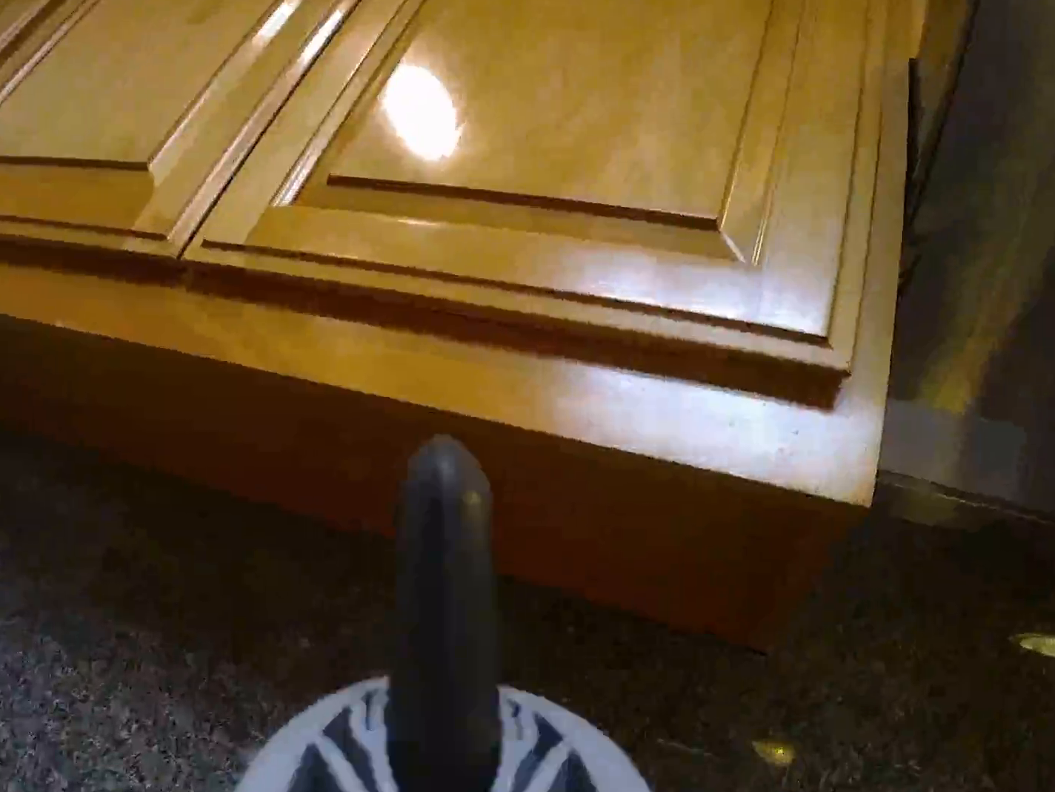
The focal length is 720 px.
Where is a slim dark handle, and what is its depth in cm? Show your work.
Pixel: (444, 683)
Edge pixels: (387, 711), (497, 709)
Apparent size = √((497 - 387)² + (711 - 709)²) = 110 px
Real size ≈ 1.6 cm
Distance from the camera = focal length × real size / apparent size = 720 × 1.6 / 110 = 10.5 cm
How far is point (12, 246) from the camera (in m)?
0.555
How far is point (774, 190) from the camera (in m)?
0.387
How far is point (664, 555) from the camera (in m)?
0.450
